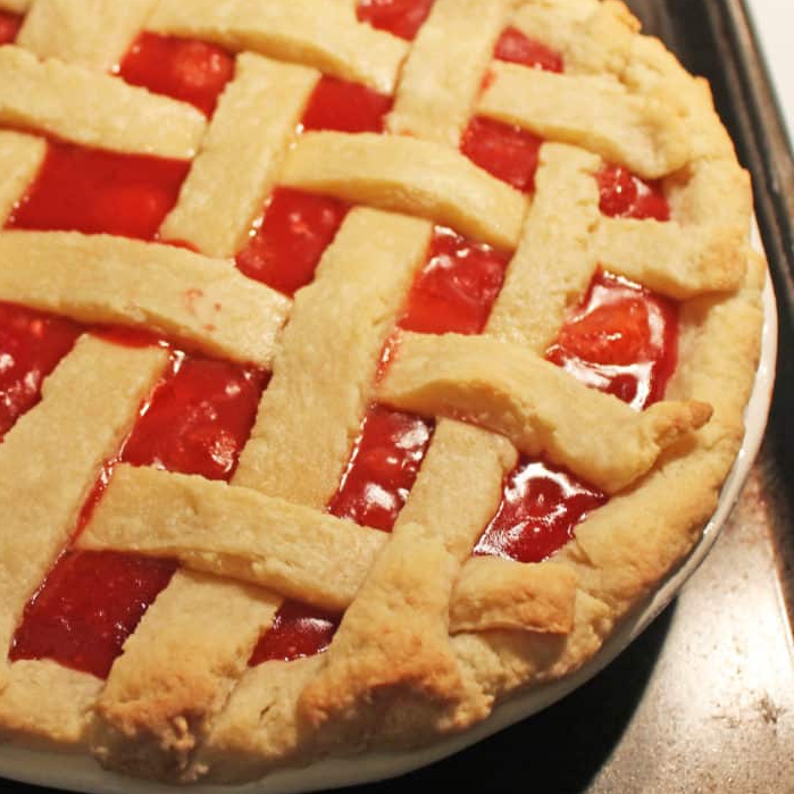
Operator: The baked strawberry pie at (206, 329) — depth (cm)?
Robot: I'd estimate 40.5 centimetres.
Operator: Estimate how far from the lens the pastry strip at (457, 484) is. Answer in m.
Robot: The camera is 0.386 metres from the pastry strip at (457, 484).
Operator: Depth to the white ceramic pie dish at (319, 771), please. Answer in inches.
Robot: I'd say 14.8 inches.
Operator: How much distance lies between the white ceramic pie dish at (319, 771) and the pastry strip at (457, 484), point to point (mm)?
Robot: The distance is about 65 millimetres.
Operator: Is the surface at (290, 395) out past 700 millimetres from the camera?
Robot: Nope
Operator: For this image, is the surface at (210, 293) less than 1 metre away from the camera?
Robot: Yep
